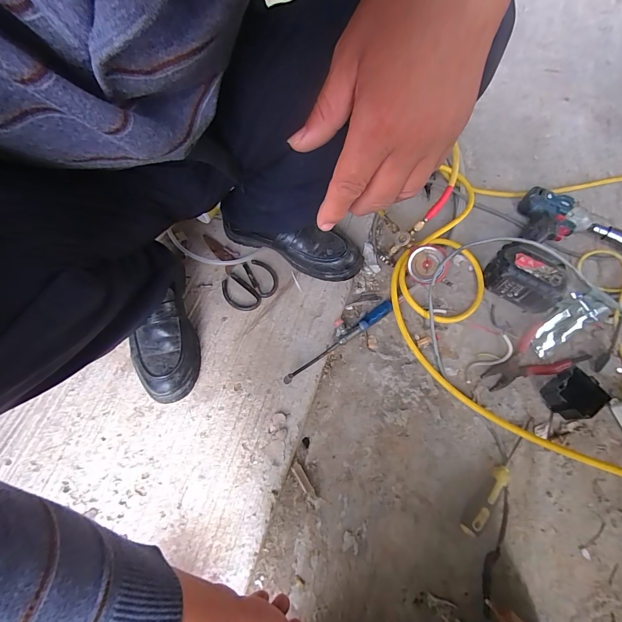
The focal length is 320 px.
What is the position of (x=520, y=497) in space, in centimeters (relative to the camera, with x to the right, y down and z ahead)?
(31.4, 27.8, 47.8)

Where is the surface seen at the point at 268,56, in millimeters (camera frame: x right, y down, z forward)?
(-44, -263, 331)

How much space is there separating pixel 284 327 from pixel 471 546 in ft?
1.410

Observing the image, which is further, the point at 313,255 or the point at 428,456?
the point at 313,255

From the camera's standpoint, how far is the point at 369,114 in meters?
0.187

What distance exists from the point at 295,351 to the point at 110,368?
1.079 ft

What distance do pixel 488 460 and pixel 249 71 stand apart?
2.042 ft

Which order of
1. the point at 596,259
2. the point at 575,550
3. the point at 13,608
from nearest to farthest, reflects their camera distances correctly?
1. the point at 13,608
2. the point at 575,550
3. the point at 596,259

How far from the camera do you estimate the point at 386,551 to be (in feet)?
1.500

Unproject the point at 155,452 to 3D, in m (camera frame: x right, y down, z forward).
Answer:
(-0.245, 0.223, 0.505)

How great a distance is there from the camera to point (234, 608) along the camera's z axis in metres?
0.269

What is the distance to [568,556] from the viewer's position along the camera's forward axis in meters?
0.449

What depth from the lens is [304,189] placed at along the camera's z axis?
0.460 m

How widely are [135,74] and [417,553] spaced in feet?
2.017

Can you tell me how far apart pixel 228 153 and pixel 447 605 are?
65.8 centimetres

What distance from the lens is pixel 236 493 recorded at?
1.576ft

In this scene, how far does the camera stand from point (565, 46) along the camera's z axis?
0.955 m

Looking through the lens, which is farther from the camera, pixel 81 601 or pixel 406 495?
pixel 406 495

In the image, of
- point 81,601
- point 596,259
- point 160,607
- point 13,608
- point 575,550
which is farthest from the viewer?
point 596,259

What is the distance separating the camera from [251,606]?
0.279 m

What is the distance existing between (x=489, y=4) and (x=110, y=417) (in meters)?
0.657

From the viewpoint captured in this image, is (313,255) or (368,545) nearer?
(368,545)

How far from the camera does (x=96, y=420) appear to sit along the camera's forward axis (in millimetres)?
532
